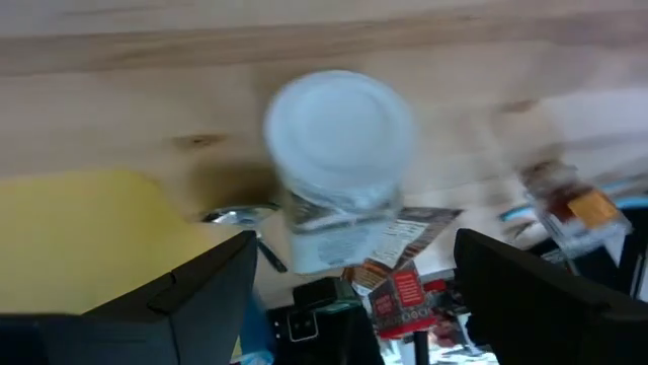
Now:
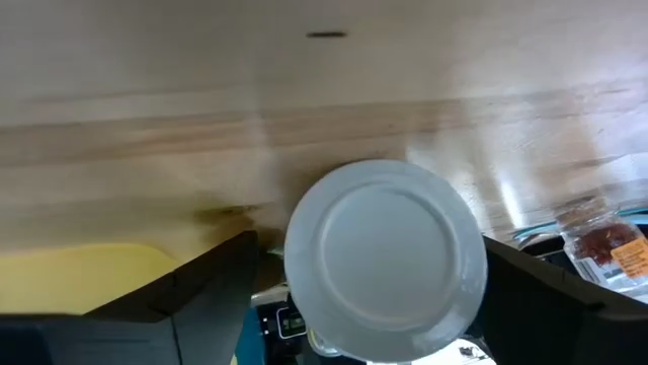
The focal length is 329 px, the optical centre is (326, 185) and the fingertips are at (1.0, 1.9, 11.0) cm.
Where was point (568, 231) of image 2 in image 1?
[535, 191]
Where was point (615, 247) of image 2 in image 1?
[571, 200]
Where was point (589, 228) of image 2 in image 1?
[552, 187]
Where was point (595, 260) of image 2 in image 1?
[558, 216]
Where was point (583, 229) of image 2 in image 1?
[547, 188]
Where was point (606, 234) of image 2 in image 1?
[565, 191]
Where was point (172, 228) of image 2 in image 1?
[153, 158]
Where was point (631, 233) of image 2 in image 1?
[586, 189]
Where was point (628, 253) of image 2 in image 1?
[587, 208]
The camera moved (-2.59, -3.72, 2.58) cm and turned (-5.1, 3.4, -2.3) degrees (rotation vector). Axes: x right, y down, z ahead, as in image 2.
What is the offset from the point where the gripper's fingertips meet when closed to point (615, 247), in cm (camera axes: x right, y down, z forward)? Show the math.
Same point in image 1: (571, 200)
Lens distortion: small
Without the rotation = (571, 200) rotated by (5.1, -3.4, 2.3) degrees = (541, 180)
Shift in x = 541 - 615 = -74 px
Pixels from centre = 541 - 326 = 215 px
Depth = (focal length * move right - pixels from centre * move ahead) / shift = (329 * (-2.59) - 215 * 2.58) / (-74) = (-852.11 - 554.7) / (-74) = -1406.81 / (-74) = 19.0 cm
Right of the camera: about 16.9 cm
Down from the camera: about 3.7 cm
Offset = (right, down, depth) - fingertips = (16.9, 3.7, 19.0) - (1.0, 1.9, 11.0) = (15.9, 1.8, 8.0) cm
Is that point where the fingertips would close? no
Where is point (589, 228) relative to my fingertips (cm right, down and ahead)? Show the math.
Same point in image 1: (552, 187)
Lens distortion: small
Without the rotation = (552, 187) rotated by (5.1, -3.4, 2.3) degrees = (525, 167)
Shift in x = 525 - 589 = -64 px
Pixels from centre = 525 - 326 = 199 px
Depth = (focal length * move right - pixels from centre * move ahead) / shift = (329 * (-2.59) - 199 * 2.58) / (-64) = (-852.11 - 513.42) / (-64) = -1365.53 / (-64) = 21.3 cm
Right of the camera: about 17.3 cm
Down from the camera: about 2.8 cm
Offset = (right, down, depth) - fingertips = (17.3, 2.8, 21.3) - (1.0, 1.9, 11.0) = (16.3, 0.9, 10.3) cm
Is that point where the fingertips would close? no
